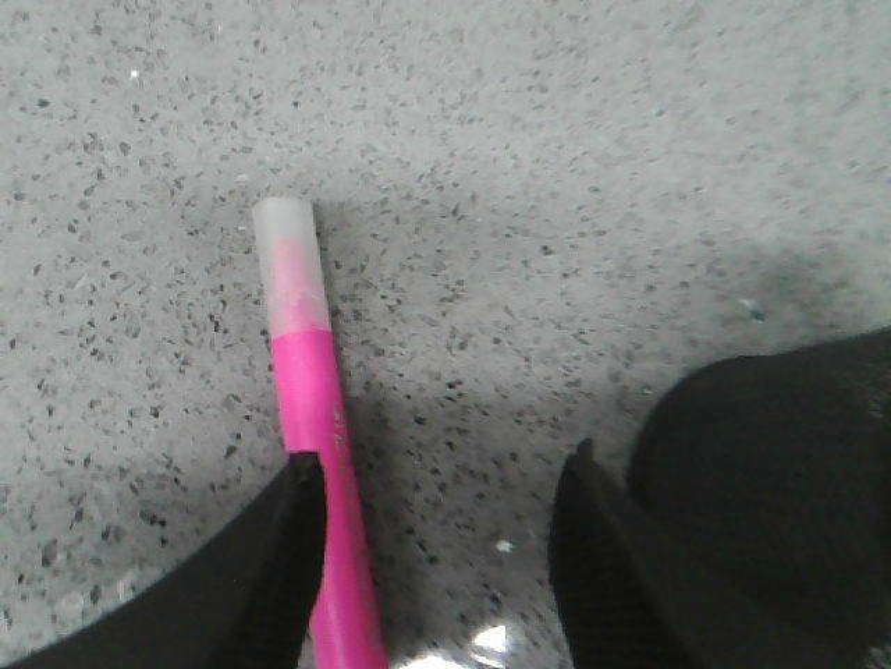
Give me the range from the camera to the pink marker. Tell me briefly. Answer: The camera is 152 millimetres from the pink marker.
